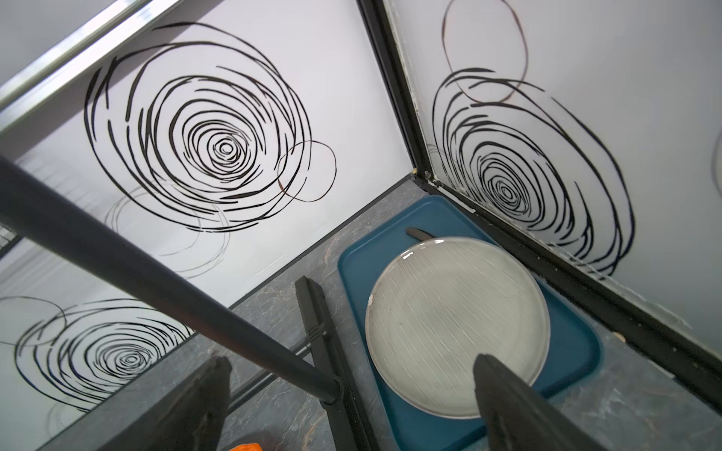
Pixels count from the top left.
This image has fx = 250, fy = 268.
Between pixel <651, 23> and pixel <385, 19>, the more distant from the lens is pixel <385, 19>.
